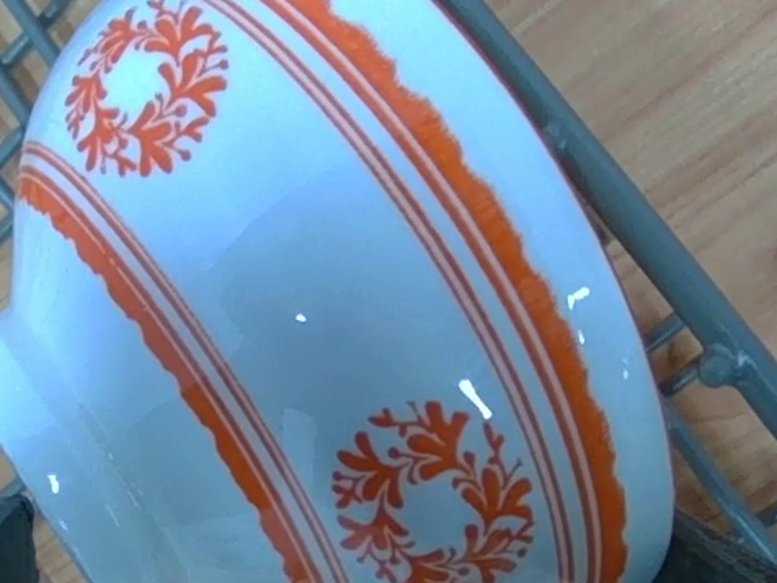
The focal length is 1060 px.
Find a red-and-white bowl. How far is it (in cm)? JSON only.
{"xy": [333, 265], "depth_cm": 10.5}
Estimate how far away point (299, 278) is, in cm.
10.6
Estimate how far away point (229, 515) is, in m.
0.12
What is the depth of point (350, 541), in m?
0.12
